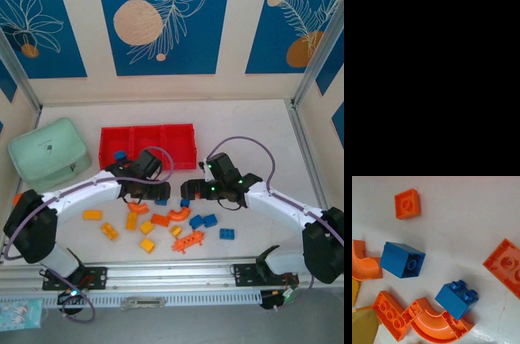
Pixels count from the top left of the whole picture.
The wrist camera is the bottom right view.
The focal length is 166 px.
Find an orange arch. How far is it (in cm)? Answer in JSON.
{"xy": [437, 324], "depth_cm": 18.5}
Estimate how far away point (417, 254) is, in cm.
19.8
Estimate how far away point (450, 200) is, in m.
0.196
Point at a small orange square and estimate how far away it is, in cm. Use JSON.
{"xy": [406, 203], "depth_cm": 21.5}
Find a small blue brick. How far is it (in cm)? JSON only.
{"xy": [457, 299], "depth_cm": 15.4}
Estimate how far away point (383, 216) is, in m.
0.244
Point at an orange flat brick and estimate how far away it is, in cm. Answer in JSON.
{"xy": [516, 268], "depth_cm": 14.2}
